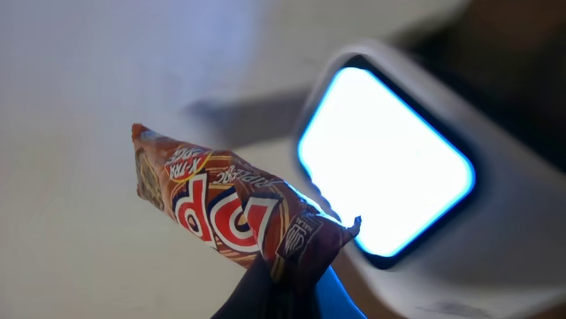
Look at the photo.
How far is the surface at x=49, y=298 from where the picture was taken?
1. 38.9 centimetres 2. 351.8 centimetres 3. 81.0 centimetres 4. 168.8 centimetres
1.
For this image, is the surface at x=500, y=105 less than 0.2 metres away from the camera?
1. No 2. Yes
2.
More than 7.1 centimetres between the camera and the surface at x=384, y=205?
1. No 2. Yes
2.
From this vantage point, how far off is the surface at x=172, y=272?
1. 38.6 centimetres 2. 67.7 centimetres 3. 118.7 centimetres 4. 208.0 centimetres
1.
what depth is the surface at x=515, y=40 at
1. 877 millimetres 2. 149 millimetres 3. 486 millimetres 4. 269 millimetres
2.
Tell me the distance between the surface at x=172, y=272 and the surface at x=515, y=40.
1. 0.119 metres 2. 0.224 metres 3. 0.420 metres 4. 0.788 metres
3.
